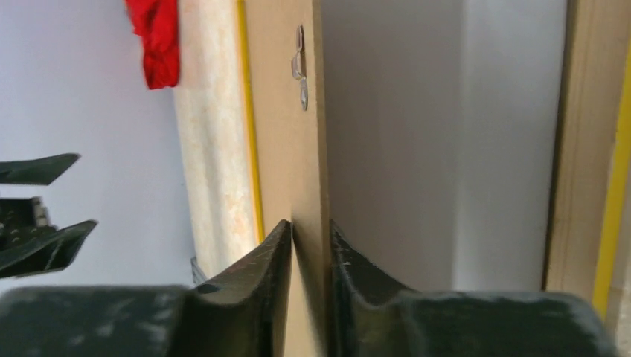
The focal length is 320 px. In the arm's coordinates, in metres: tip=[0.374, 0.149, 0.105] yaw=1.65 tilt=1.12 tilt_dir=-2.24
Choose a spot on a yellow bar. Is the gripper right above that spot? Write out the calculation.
Yellow bar: at (614, 204)
Where the gripper would land: (429, 197)
Error right in the image ≈ 0.086 m
Error up in the image ≈ 0.016 m, ignoring height (the point only appears below the landing spot because of the viewpoint)
Image right, in the arm's axes = (cos(yaw), sin(yaw)) = (cos(1.65), sin(1.65)) = (-0.079, 0.997)
Image up, in the arm's axes = (-sin(yaw), cos(yaw)) = (-0.997, -0.079)
Move = error right · image right + error up · image up = 0.086 · (-0.079, 0.997) + 0.016 · (-0.997, -0.079) = (-0.023, 0.084) m
New position = tip + move = (0.374, 0.149) + (-0.023, 0.084) = (0.351, 0.233) m
Distance to move = √((-0.023)² + 0.084²) = 0.087 m
Lined up (within 0.02 m)? 0.087 ≥ 0.02, so no
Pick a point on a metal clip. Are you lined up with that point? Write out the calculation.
Metal clip: at (298, 66)
Where the gripper would land: (429, 197)
Error right in the image ≈ 0.020 m, ignoring height (the point only appears left of the landing spot because of the viewpoint)
Error up in the image ≈ 0.067 m
Image right, in the arm's axes = (cos(yaw), sin(yaw)) = (cos(1.65), sin(1.65)) = (-0.079, 0.997)
Image up, in the arm's axes = (-sin(yaw), cos(yaw)) = (-0.997, -0.079)
Move = error right · image right + error up · image up = 0.020 · (-0.079, 0.997) + 0.067 · (-0.997, -0.079) = (-0.068, 0.015) m
New position = tip + move = (0.374, 0.149) + (-0.068, 0.015) = (0.306, 0.164) m
Distance to move = √((-0.068)² + 0.015²) = 0.070 m
Lined up (within 0.02 m)? 0.070 ≥ 0.02, so no
